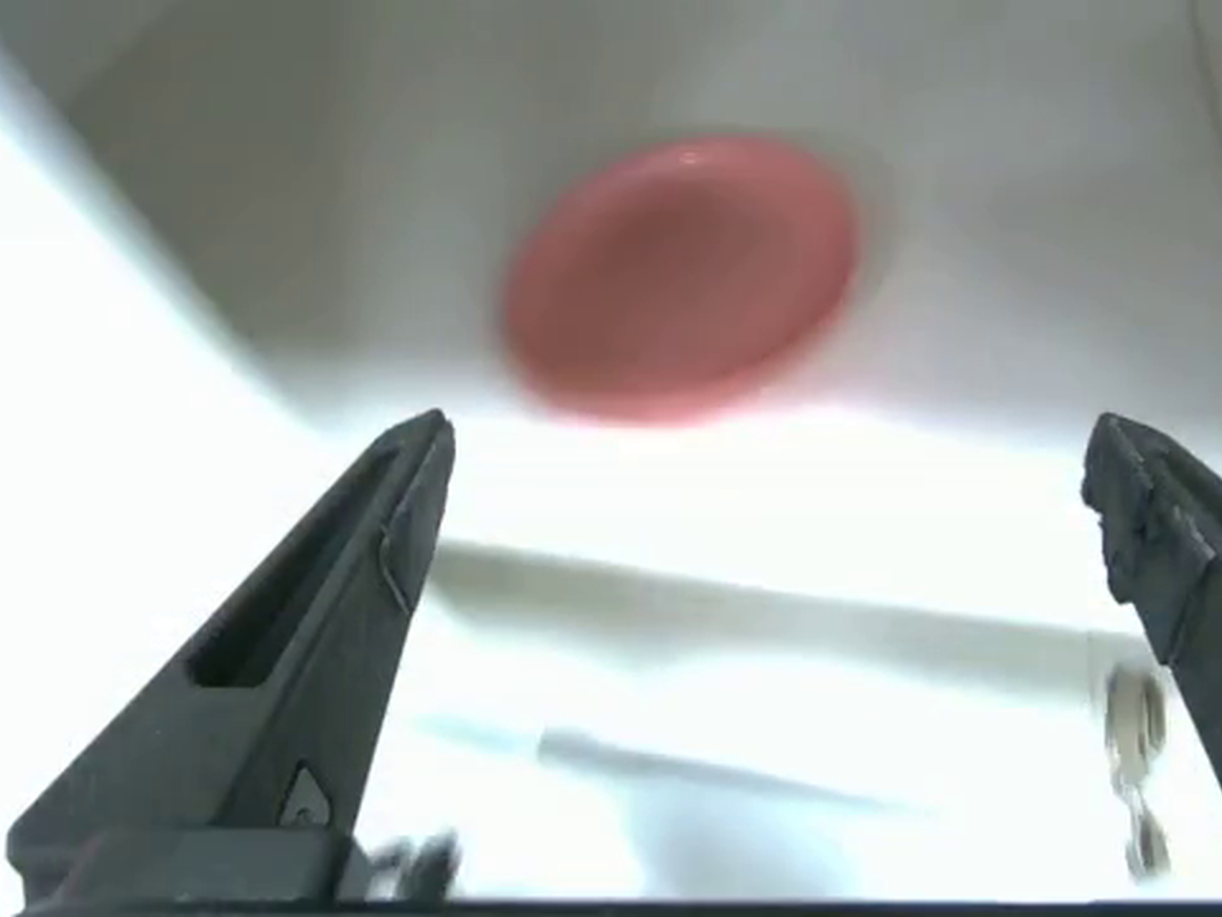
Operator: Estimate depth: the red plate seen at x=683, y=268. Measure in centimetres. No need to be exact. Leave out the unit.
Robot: 38
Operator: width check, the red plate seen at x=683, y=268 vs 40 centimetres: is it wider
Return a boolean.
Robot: False
